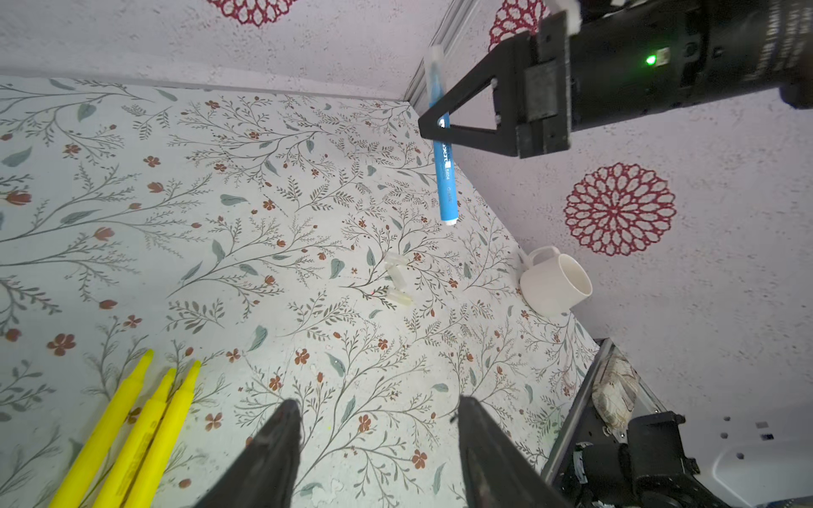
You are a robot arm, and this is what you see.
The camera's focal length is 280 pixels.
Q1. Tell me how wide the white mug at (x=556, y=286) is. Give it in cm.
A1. 12.5

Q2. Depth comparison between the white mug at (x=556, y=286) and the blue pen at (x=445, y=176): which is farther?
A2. white mug

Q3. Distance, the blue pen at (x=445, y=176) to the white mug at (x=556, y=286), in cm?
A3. 39.8

